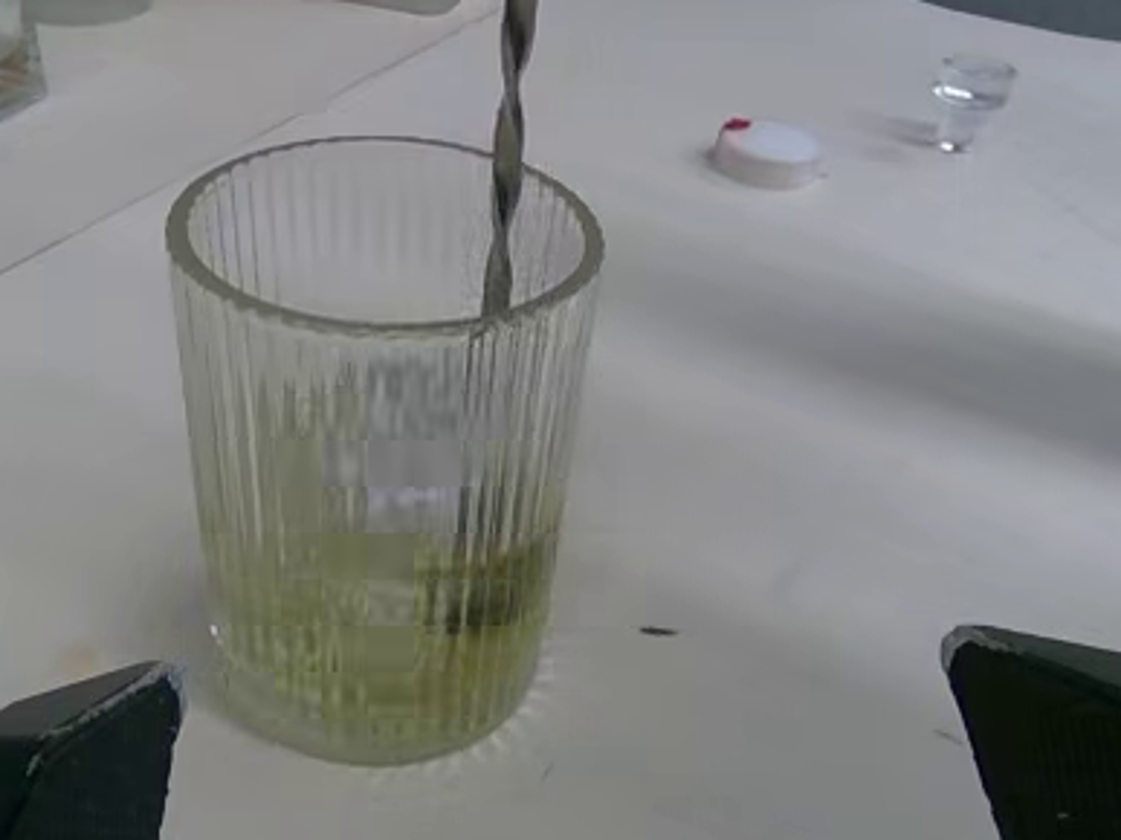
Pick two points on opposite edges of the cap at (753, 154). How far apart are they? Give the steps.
True size ≈ 3.9 cm
Endpoints: (708, 150), (817, 160)
Size in the image = √((817 - 708)² + (160 - 150)²) = 109 px
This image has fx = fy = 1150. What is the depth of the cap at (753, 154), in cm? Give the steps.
Depth = focal length × true size / size in the image = 1150 × 3.9 / 109 = 41.1 cm
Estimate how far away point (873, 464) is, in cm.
29.5
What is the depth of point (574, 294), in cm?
16.9
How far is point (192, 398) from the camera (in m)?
0.187
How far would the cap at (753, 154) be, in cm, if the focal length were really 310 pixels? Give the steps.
Depth = focal length × true size / size in the image = 310 × 3.9 / 109 = 11.1 cm
